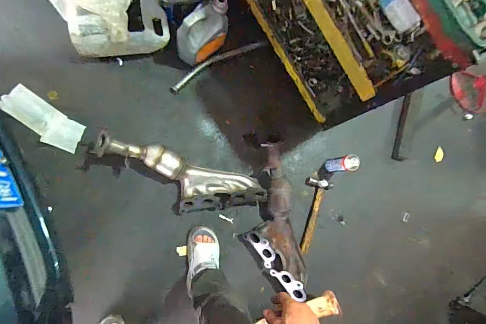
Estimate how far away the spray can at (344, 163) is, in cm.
130.1
